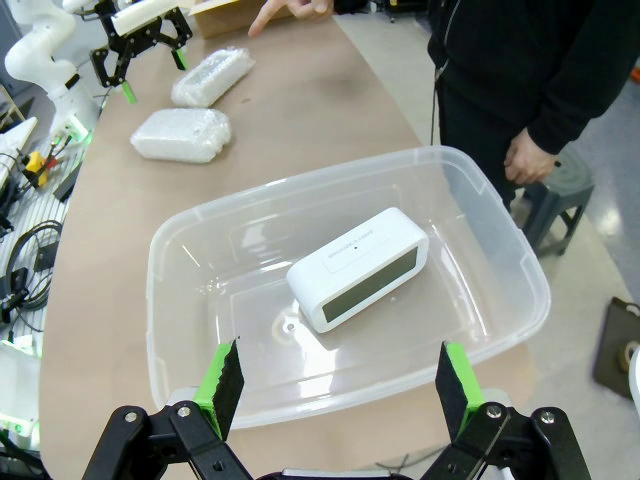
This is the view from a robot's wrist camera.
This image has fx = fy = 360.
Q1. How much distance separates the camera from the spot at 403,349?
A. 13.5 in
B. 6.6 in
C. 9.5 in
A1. A.

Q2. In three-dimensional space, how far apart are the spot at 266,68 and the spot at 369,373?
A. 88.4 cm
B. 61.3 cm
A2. B.

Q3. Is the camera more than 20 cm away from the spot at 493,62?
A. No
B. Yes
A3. B.

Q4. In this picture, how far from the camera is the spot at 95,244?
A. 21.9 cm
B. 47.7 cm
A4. B.

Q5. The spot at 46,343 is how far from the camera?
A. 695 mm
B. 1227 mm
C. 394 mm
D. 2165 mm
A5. C.

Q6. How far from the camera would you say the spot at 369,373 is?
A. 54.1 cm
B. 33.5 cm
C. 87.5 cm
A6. B.

